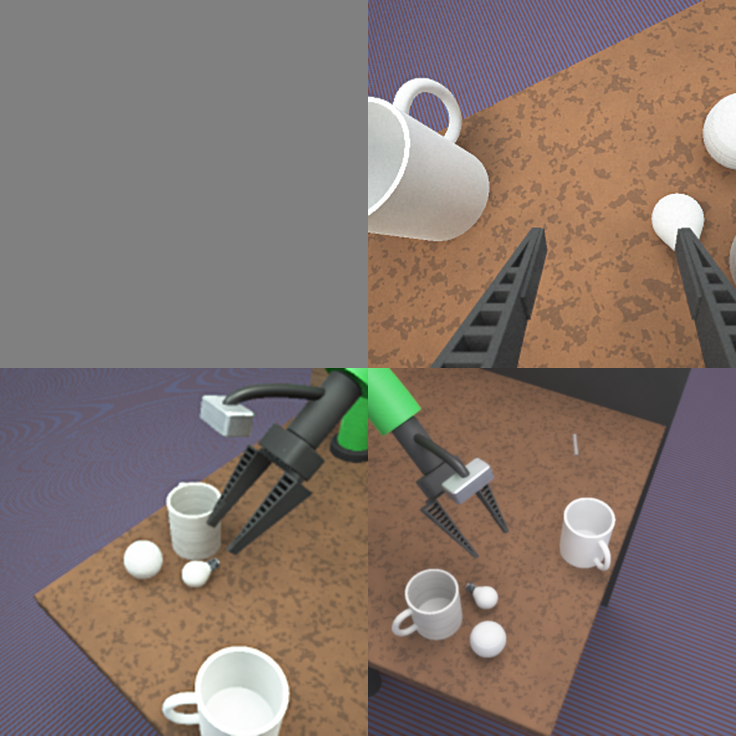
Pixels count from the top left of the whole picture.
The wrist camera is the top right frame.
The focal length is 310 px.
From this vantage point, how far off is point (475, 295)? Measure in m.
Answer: ~0.272 metres.
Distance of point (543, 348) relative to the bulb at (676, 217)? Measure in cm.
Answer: ~14.6 centimetres.
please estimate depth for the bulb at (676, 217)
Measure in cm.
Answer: ~19.7 centimetres.
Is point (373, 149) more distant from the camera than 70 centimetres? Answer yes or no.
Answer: No.
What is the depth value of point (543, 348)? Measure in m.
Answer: ~0.241 metres.
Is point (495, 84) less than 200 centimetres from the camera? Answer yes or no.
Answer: Yes.
